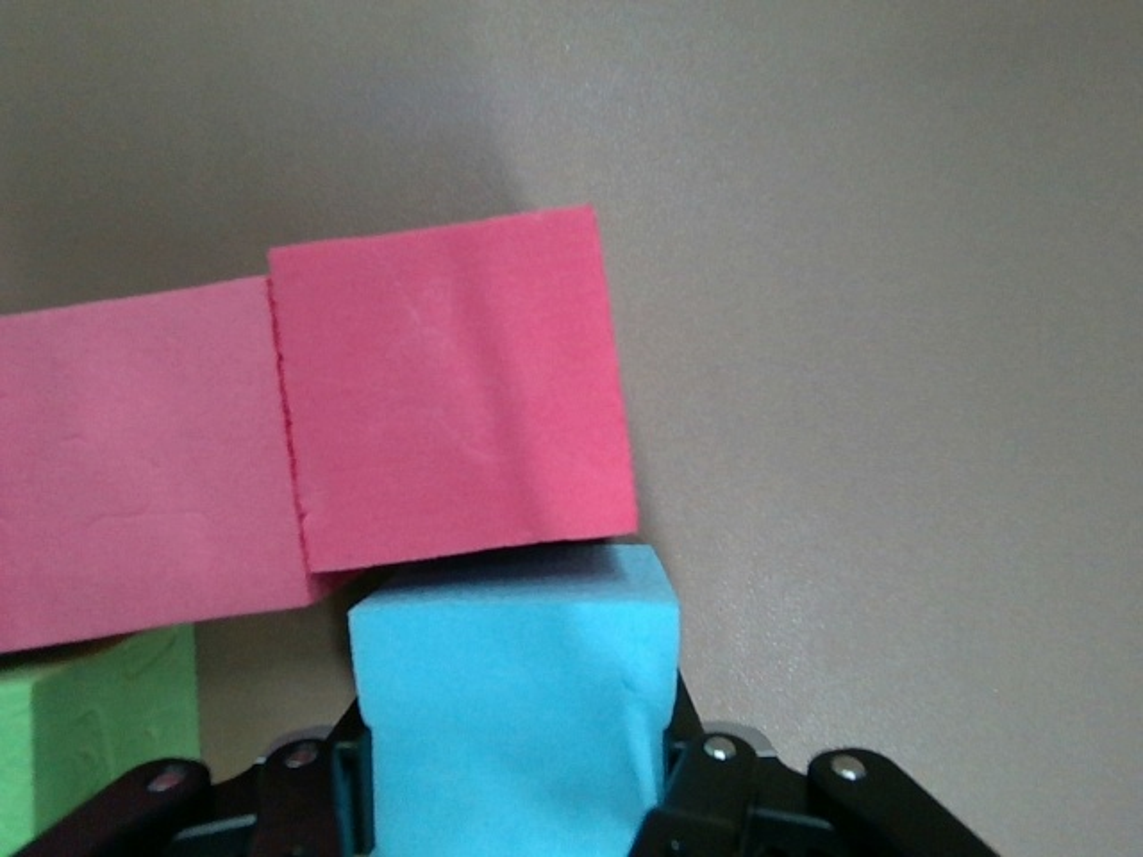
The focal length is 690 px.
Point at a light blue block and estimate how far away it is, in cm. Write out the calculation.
Location: (513, 670)
Edges: (361, 700), (672, 700)
Span in pixels = 672 - 361 = 311 px
True span ≈ 5.5 cm
Distance = focal length · true span / span in pixels = 690 · 5.5 / 311 = 12.2 cm
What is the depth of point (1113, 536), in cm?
18.5
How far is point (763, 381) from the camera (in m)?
0.19
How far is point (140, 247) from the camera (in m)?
0.19
